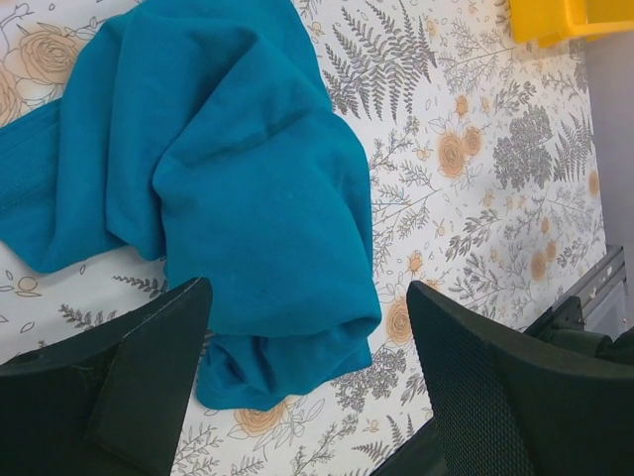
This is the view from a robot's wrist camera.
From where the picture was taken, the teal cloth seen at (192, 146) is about 19.3cm away.
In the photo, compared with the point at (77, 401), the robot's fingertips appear higher.
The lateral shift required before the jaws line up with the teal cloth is 5.7cm left.
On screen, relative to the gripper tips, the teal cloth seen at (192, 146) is higher.
